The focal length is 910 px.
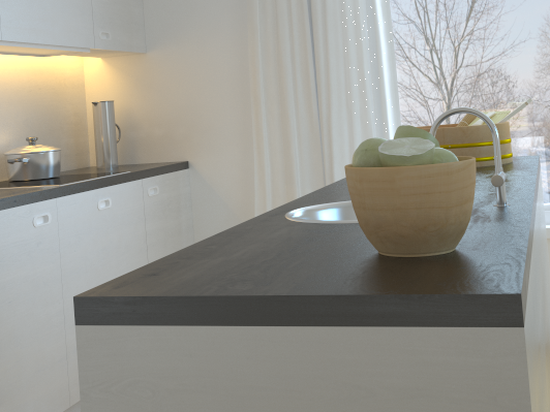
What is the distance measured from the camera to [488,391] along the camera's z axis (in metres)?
1.15

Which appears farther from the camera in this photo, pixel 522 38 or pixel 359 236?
pixel 522 38

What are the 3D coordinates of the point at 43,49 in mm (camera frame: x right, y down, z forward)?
(-1041, -701, 4028)

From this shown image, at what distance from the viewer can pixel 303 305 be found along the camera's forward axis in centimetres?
121

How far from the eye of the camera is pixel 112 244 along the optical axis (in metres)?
4.03

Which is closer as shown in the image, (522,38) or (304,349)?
(304,349)

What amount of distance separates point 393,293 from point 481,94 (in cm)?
352

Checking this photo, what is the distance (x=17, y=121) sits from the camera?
14.3 ft

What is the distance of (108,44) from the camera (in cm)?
447

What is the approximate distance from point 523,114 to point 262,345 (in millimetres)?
3537

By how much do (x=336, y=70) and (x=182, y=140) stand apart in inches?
37.3

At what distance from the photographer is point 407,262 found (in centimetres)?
139

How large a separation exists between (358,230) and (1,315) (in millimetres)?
1857

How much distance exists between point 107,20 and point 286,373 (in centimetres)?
354

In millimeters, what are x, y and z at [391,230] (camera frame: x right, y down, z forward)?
(175, 36, 1410)

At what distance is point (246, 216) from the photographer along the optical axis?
4852 millimetres

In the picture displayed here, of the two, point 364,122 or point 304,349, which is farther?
point 364,122

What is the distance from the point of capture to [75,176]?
420 centimetres

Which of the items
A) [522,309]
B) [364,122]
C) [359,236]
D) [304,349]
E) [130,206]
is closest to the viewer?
[522,309]

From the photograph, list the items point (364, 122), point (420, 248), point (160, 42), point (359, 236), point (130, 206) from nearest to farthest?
point (420, 248) < point (359, 236) < point (130, 206) < point (364, 122) < point (160, 42)

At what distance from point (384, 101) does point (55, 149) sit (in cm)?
160

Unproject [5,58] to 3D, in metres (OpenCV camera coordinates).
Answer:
(-1.29, -0.70, 4.28)

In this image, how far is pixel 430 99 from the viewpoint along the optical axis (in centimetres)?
460
